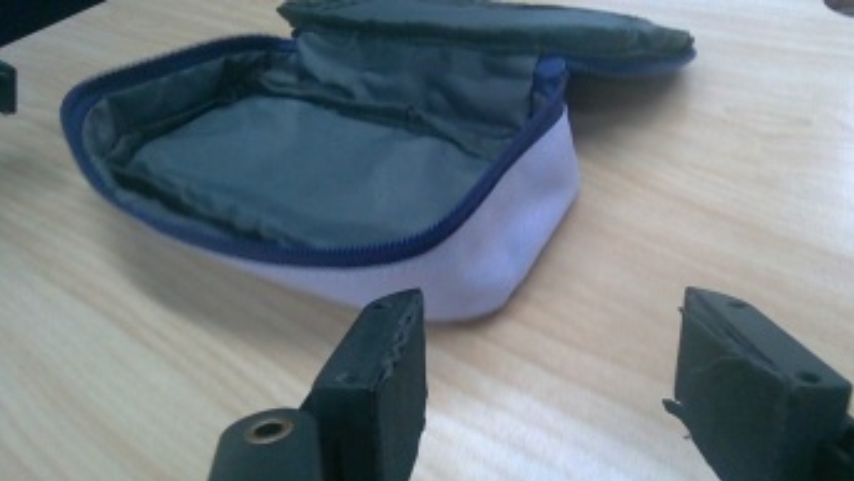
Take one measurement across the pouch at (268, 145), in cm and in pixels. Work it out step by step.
True size ≈ 20.6 cm
Endpoints: (66, 130), (575, 169)
Apparent size = √((575 − 66)² + (169 − 130)²) = 510 px
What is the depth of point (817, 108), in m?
0.240
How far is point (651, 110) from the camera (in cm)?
25.5
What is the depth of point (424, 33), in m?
0.250
